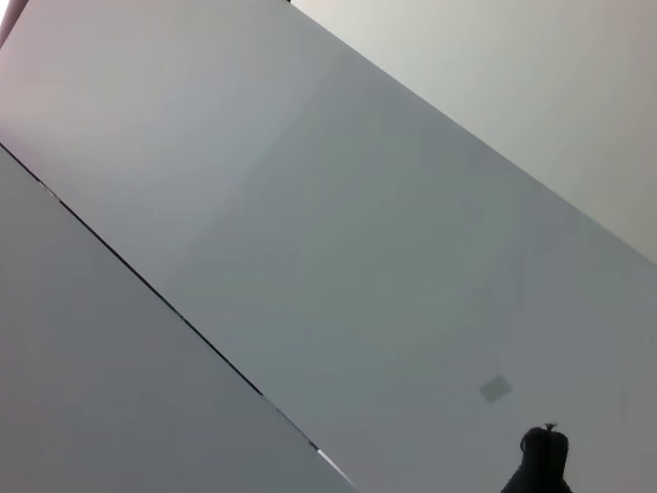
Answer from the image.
Please tell me the depth of the point at (49, 113) as seen from the camera. Give it in cm. Tell me briefly. -> Around 95.2 cm.
Find the depth of the point at (475, 458). Give it in cm. Tell me briefly. -> The camera is 77.8 cm from the point at (475, 458).
Which one's further back, the point at (8, 465) or the point at (306, 181)? Tell me briefly. -> I think the point at (306, 181).
What is the depth value of the point at (493, 309)? Give it in cm. Tell me briefly. -> Depth: 76.6 cm.
Depth estimate for the point at (68, 296), please. Give it in cm. Tell me briefly. -> It's 80.9 cm away.
What is the true 3D distance from the point at (273, 255) to the point at (306, 181)? Give it in cm. Tell me briefly. -> roughly 9.1 cm
